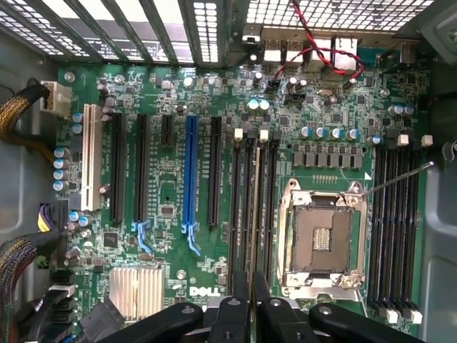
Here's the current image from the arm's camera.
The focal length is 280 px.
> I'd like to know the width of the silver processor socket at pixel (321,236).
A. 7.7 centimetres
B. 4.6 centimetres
A
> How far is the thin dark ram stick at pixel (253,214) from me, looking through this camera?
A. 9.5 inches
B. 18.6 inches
A
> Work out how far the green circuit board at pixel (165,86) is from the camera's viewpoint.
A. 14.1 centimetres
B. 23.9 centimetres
B
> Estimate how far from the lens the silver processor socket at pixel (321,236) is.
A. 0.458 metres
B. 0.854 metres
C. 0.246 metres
C
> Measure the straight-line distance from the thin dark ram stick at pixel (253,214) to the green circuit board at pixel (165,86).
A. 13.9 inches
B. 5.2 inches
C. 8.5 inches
B
